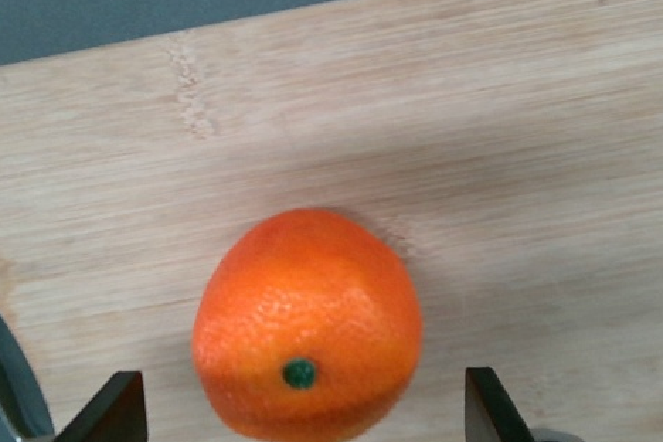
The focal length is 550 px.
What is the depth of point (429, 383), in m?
0.212
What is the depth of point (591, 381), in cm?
21.3
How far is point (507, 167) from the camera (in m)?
0.188
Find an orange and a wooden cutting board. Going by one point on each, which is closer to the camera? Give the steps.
Orange: at (306, 332), depth ≈ 14.8 cm
Wooden cutting board: at (561, 133), depth ≈ 18.5 cm
Compare the depths: 14.8 < 18.5
Closer: orange
